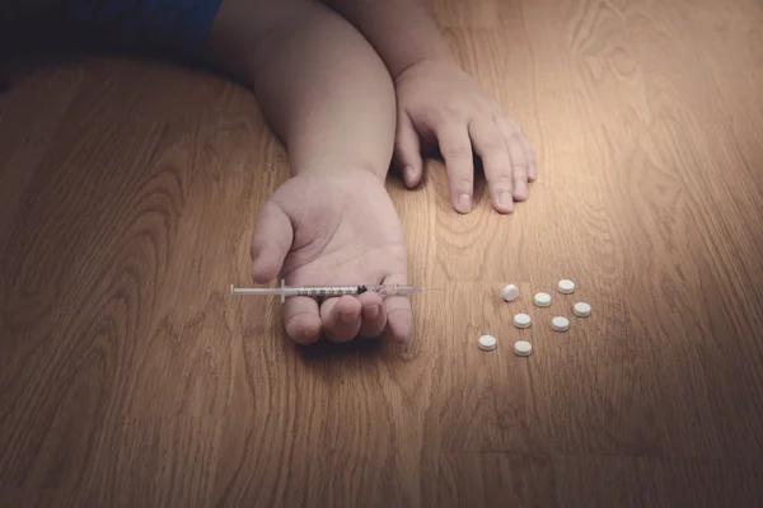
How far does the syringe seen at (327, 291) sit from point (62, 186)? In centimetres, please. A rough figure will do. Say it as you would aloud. twenty-six centimetres
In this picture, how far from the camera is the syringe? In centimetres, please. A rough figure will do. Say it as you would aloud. ninety-three centimetres
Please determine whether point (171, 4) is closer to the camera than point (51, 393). no
